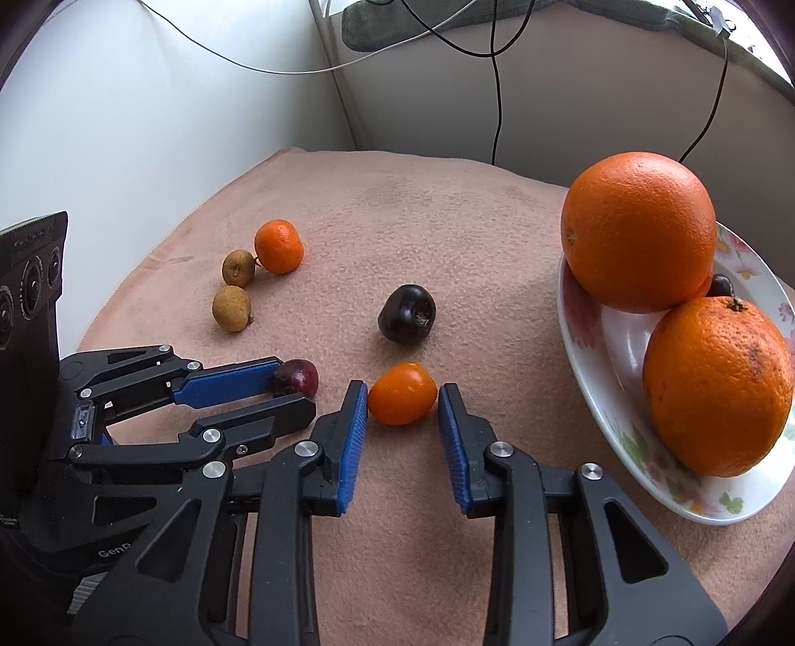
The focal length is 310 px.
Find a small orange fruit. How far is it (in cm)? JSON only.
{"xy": [404, 393], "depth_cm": 11.2}
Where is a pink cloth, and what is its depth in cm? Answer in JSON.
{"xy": [401, 568], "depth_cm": 8.4}
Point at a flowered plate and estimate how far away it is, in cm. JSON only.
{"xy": [605, 342], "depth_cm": 10.7}
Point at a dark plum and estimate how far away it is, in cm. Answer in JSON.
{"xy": [296, 375], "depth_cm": 12.9}
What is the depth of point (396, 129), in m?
0.41
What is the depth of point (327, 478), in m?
0.07
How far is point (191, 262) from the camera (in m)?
0.24
